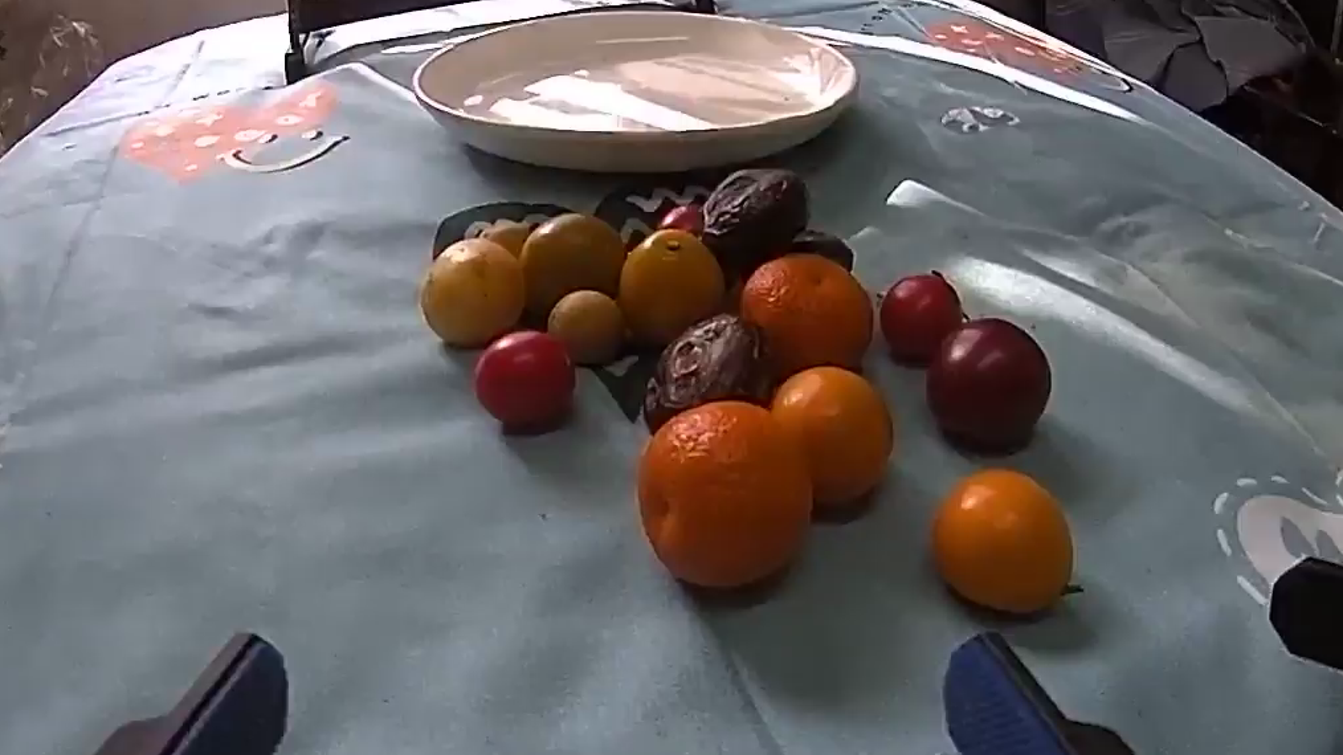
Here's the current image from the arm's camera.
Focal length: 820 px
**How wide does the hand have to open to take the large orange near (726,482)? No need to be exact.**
0.04 meters

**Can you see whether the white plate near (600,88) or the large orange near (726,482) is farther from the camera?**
the white plate

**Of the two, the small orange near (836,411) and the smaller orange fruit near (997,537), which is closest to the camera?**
the smaller orange fruit

